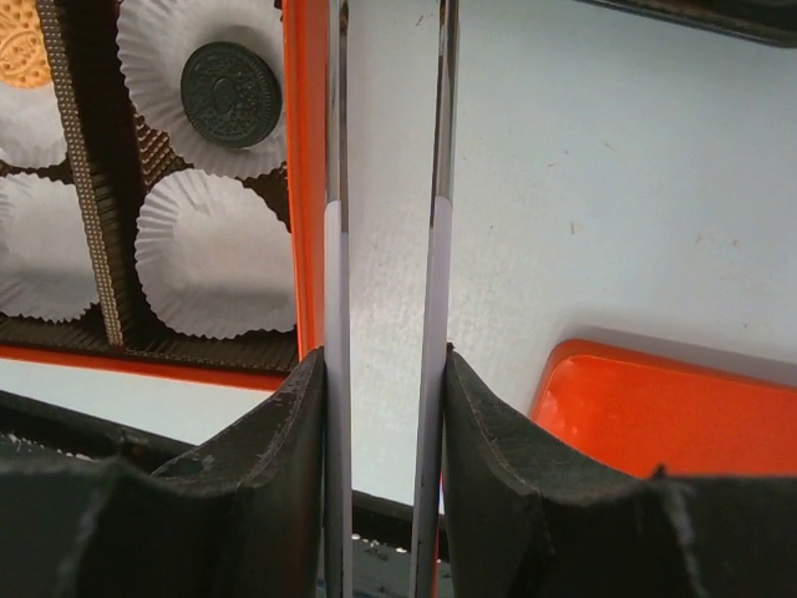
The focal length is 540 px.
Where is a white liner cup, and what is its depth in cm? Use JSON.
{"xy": [213, 246], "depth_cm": 28.8}
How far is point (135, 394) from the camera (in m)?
0.355
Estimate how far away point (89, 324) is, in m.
0.297
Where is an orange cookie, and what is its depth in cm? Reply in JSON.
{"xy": [4, 62], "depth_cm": 25.6}
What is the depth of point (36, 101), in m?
0.266
